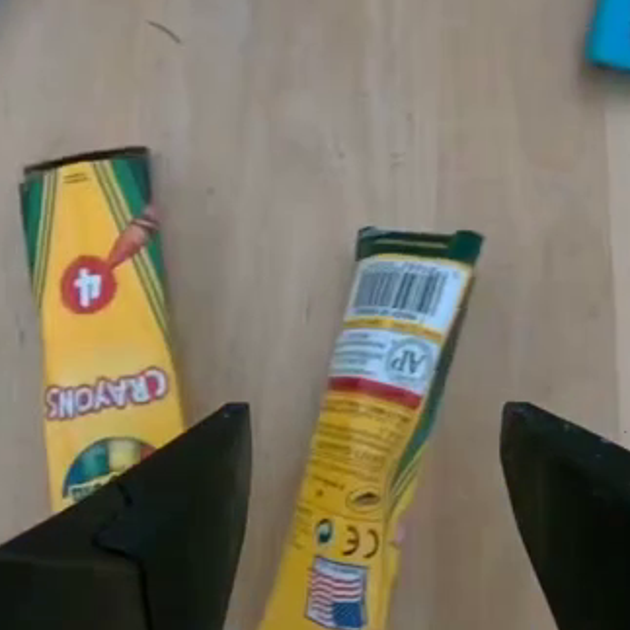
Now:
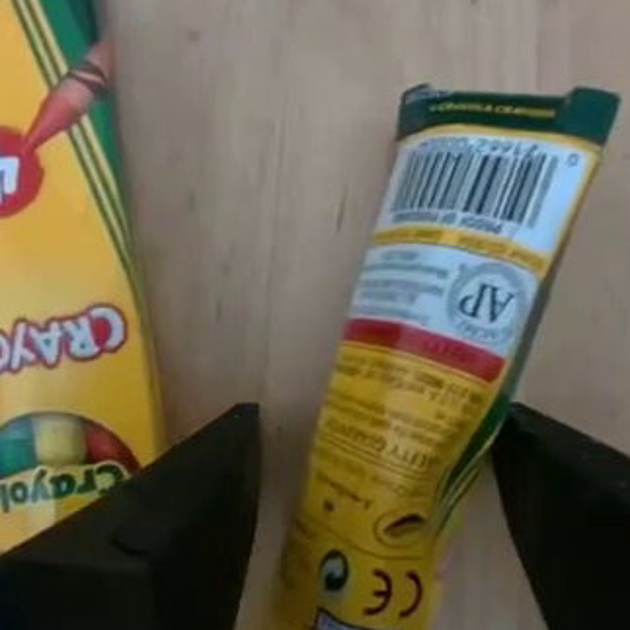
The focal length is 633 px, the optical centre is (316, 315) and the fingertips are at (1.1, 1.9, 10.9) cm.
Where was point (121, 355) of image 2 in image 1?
[165, 401]
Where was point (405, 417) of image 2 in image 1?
[362, 432]
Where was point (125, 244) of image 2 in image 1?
[168, 330]
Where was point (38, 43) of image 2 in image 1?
[113, 203]
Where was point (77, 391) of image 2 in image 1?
[136, 423]
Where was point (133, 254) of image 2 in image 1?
[172, 335]
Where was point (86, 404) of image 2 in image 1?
[142, 432]
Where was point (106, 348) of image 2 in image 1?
[155, 396]
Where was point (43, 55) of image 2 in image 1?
[117, 210]
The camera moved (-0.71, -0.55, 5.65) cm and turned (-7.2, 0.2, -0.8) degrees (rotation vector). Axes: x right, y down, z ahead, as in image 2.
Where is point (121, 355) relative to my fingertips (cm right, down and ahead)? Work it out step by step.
In image 1: (165, 401)
Lens distortion: small
Corrected for the turn = (165, 401) rotated by (7.2, -0.2, 0.8) degrees = (163, 319)
Shift in x = 163 − 121 = 42 px
Pixels from centre = 163 − 316 = -153 px
Depth = (focal length × move right − pixels from centre × move ahead) / shift = (633 × (-0.71) − (-153) × 5.65) / 42 = (-449.43 − (-864.45)) / 42 = 415.02 / 42 = 9.9 cm
Right of the camera = (x − centre x) × depth / focal length = (121 − 316) × 9.9 / 633 = -3.0 cm
Down from the camera = (y − centre y) × depth / focal length = (355 − 315) × 9.9 / 633 = 0.6 cm
From the fingertips = (right, down, depth) − fingertips = (-3.0, 0.6, 9.9) − (1.1, 1.9, 10.9) = (-4.1, -1.3, -1.0) cm
Would the fingertips close on that exact spot? maybe
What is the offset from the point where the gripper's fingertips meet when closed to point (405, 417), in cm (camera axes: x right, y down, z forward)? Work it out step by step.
In image 1: (362, 432)
Lens distortion: small
Corrected for the turn = (362, 432) rotated by (7.2, -0.2, 0.8) degrees = (358, 352)
Shift in y = 352 − 417 = -65 px
Pixels from centre = 352 − 315 = 37 px
Depth = (focal length × move down − pixels from centre × move ahead) / shift = (633 × (-0.55) − 37 × 5.65) / (-65) = (-348.15 − 209.05) / (-65) = -557.2 / (-65) = 8.6 cm
Right of the camera = (x − centre x) × depth / focal length = (405 − 316) × 8.6 / 633 = 1.2 cm
Down from the camera = (y − centre y) × depth / focal length = (417 − 315) × 8.6 / 633 = 1.4 cm
From the fingertips = (right, down, depth) − fingertips = (1.2, 1.4, 8.6) − (1.1, 1.9, 10.9) = (0.1, -0.5, -2.3) cm
Would the fingertips close on that exact spot? maybe
